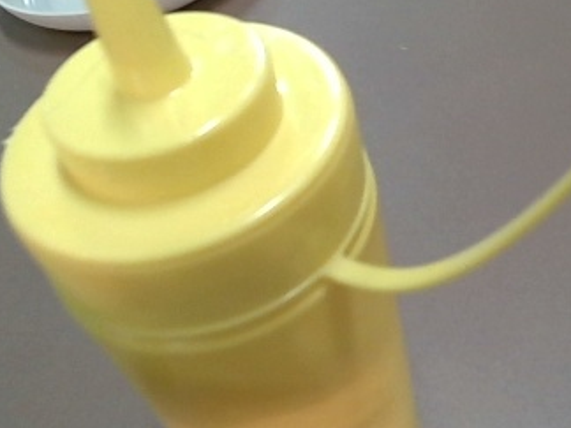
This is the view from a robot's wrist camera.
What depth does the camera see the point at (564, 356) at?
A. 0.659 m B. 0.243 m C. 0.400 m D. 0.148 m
B
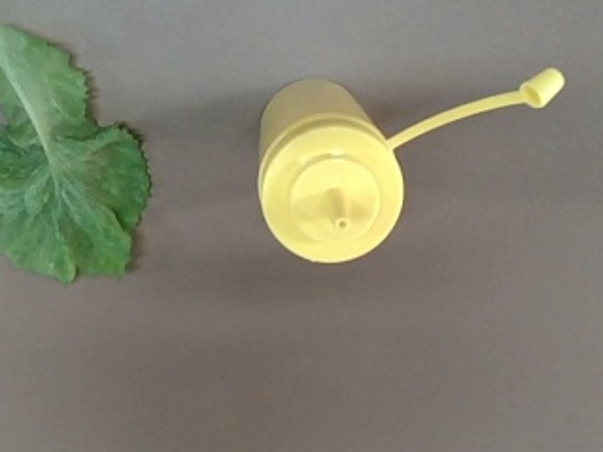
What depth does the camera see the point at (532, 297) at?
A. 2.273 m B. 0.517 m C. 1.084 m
B
